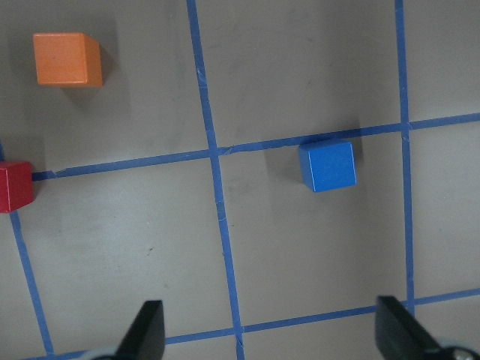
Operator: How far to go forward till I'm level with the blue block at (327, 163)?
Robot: 222 mm
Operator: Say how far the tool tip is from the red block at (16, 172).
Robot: 341 mm
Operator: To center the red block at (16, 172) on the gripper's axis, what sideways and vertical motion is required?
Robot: left 257 mm; up 46 mm
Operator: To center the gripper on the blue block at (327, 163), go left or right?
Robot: right
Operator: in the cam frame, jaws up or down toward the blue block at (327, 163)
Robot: up
